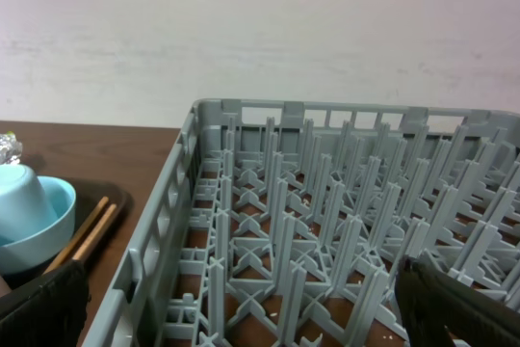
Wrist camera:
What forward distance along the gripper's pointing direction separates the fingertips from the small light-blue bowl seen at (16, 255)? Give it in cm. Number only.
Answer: 15
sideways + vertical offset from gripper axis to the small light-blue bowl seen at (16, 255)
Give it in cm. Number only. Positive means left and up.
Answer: [20, -11]
